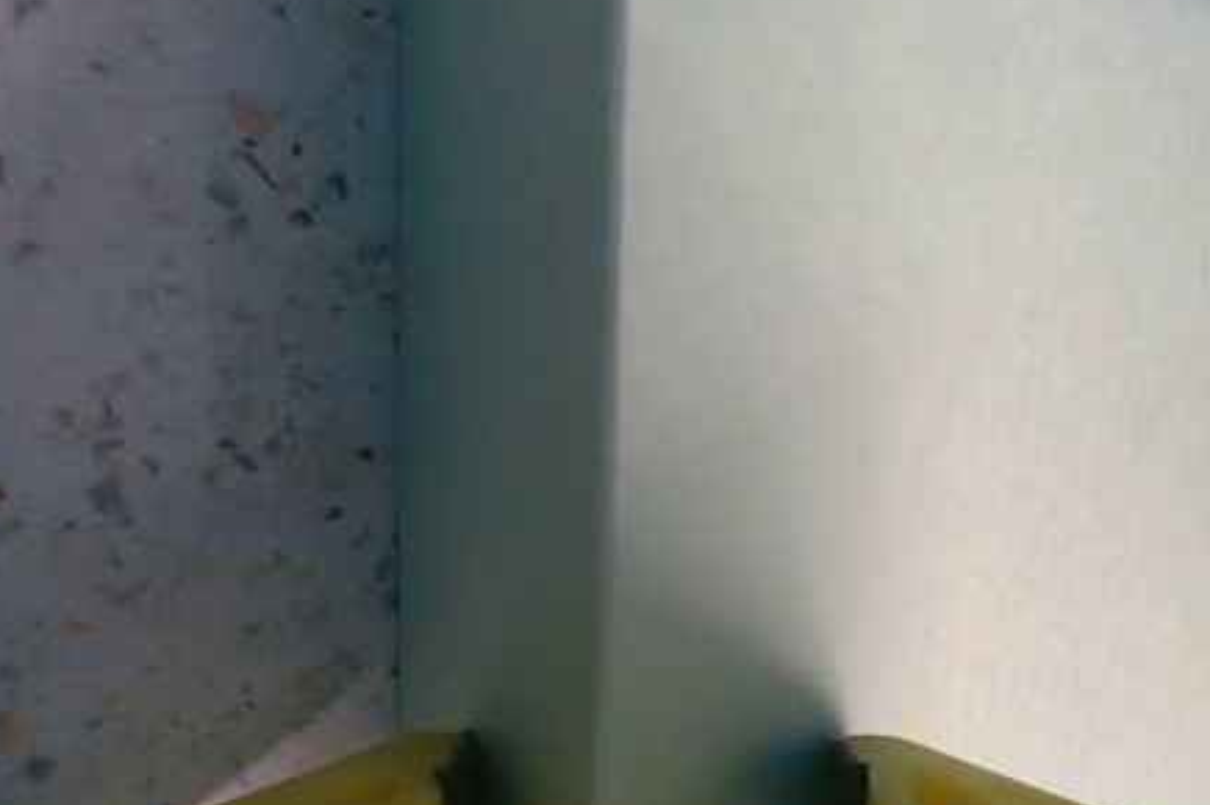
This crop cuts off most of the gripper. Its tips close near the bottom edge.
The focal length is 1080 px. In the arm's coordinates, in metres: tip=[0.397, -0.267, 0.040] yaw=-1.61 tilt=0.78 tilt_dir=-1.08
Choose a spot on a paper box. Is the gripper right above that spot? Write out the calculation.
Paper box: pixel (908, 198)
Spot straight below the gripper: (650, 795)
Offset right in the image ≈ 0.016 m
Offset up in the image ≈ 0.051 m
Image right, in the arm's axes = (cos(yaw), sin(yaw)) = (cos(-1.61), sin(-1.61)) = (-0.039, -0.999)
Image up, in the arm's axes = (-sin(yaw), cos(yaw)) = (0.999, -0.039)
Move = offset right × image right + offset up × image up = 0.016 × (-0.039, -0.999) + 0.051 × (0.999, -0.039) = (0.050, -0.018) m
Target = tip + move = (0.397, -0.267) + (0.050, -0.018) = (0.447, -0.285) m
Distance to move = √(0.050² + (-0.018)²) = 0.053 m
Lined up (within 0.02 m)? 0.053 ≥ 0.02, so no
